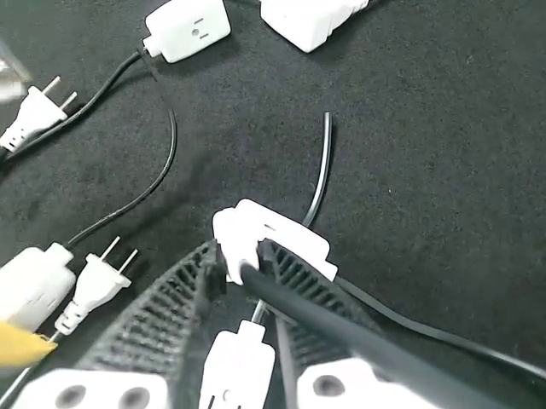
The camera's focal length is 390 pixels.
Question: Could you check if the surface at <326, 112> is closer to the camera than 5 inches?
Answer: No.

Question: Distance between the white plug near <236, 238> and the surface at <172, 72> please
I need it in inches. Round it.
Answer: 7 inches or so.

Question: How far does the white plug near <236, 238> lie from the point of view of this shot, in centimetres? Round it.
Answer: It's roughly 13 centimetres from the lens.

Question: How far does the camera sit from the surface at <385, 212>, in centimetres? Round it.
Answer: That's 21 centimetres.

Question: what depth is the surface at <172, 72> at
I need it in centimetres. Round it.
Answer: It's about 26 centimetres away.

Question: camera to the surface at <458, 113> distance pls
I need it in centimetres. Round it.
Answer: 23 centimetres from the camera.

